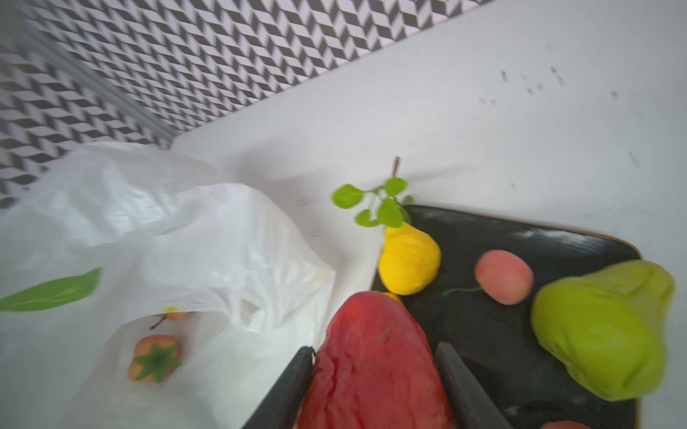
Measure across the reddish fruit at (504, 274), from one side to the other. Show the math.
Actual span ≈ 3.4 cm
Edges: (489, 294), (519, 257)
Span in the image = sqrt((519 - 489)^2 + (294 - 257)^2) = 48 px
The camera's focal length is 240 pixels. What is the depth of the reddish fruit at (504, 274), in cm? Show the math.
Depth = focal length * actual span / span in the image = 240 * 3.4 / 48 = 17.0 cm
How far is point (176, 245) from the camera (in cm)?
23.2
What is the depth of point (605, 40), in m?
0.265
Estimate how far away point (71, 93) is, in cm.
51.8
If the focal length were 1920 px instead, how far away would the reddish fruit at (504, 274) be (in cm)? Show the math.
Depth = focal length * actual span / span in the image = 1920 * 3.4 / 48 = 136.0 cm
